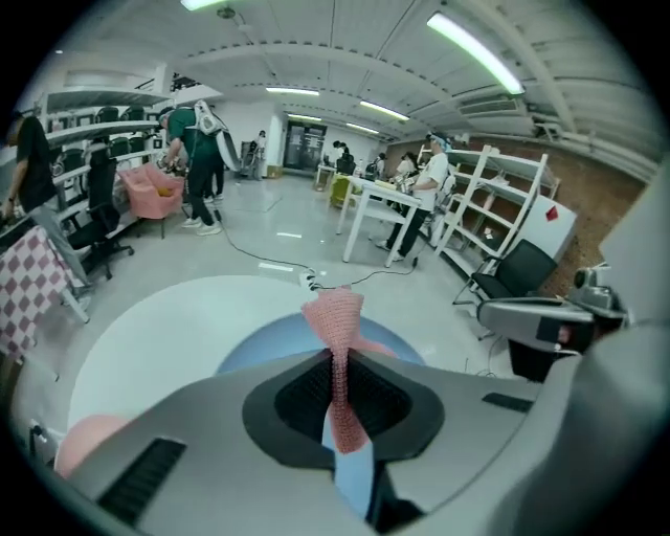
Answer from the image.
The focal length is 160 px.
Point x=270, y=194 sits 3111 millimetres from the camera.
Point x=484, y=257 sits 2073 millimetres from the camera.
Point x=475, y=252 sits 2240 millimetres from the camera.
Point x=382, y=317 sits 1160 millimetres from the camera.
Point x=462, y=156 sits 2070 millimetres from the camera.
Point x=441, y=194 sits 1481 millimetres from the camera.
